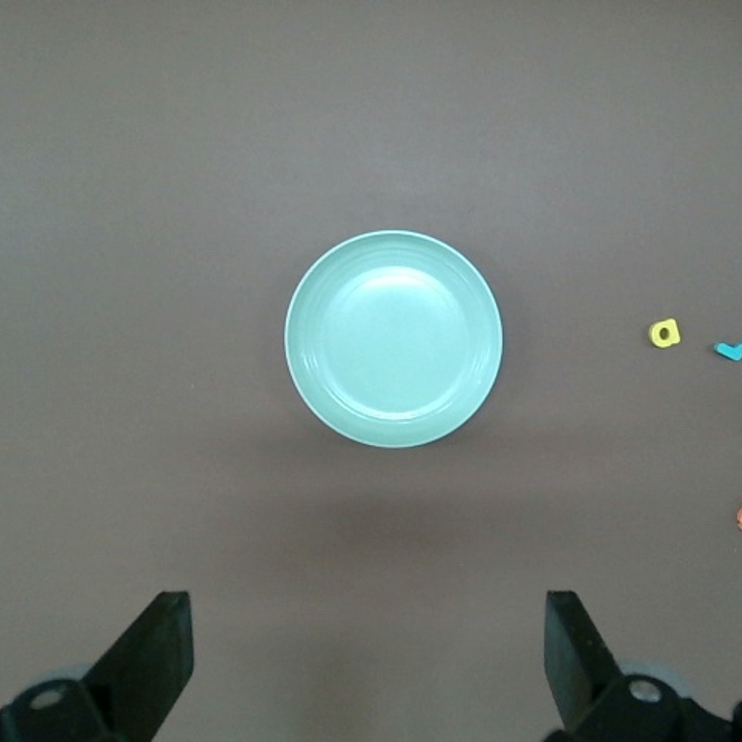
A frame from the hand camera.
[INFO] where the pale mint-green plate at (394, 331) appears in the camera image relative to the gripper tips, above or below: Above
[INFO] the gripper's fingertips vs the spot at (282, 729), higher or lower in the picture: Higher
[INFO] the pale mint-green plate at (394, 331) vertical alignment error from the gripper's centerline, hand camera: Up 3 inches
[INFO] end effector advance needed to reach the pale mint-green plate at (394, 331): 16 inches
